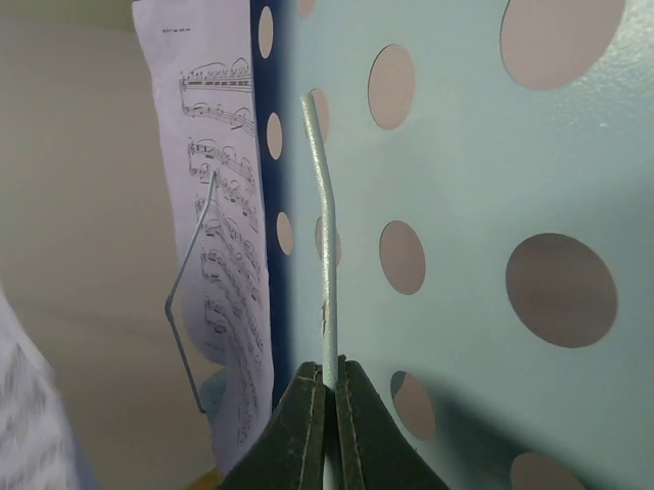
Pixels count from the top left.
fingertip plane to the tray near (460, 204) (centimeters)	1
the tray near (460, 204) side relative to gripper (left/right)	right
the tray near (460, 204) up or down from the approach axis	up
